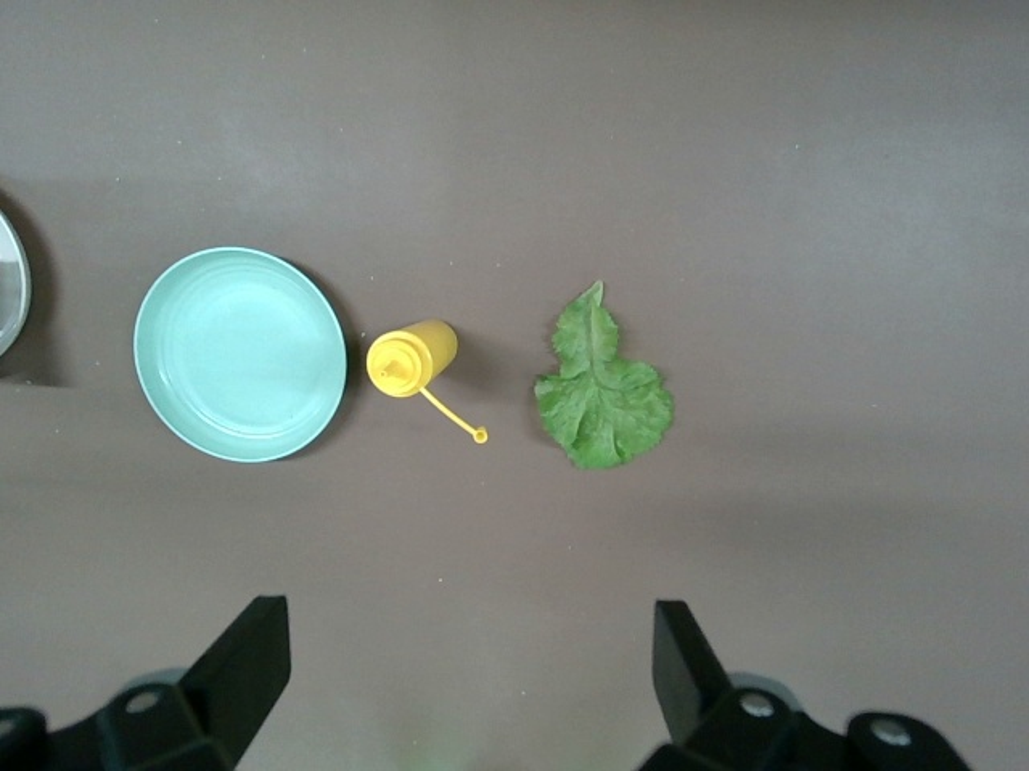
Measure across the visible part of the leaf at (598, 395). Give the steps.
True span ≈ 14.0 cm
Opposite edges: (556, 329), (637, 455)
Span in the image = √((637 − 556)² + (455 − 329)²) = 150 px
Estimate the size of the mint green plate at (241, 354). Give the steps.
True span ≈ 19.8 cm
Opposite edges: (161, 275), (318, 432)
Span in the image = √((318 − 161)² + (432 − 275)²) = 222 px
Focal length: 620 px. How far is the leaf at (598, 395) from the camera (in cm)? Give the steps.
Depth = focal length × true span / span in the image = 620 × 14.0 / 150 = 57.9 cm
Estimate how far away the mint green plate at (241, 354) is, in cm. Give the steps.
Depth = focal length × true span / span in the image = 620 × 19.8 / 222 = 55.3 cm
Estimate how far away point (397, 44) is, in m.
0.532
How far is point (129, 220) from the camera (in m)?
0.571
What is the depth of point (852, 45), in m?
0.516
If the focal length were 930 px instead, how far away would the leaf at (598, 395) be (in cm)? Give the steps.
Depth = focal length × true span / span in the image = 930 × 14.0 / 150 = 86.8 cm
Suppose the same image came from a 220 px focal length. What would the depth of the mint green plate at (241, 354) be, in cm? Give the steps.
Depth = focal length × true span / span in the image = 220 × 19.8 / 222 = 19.6 cm
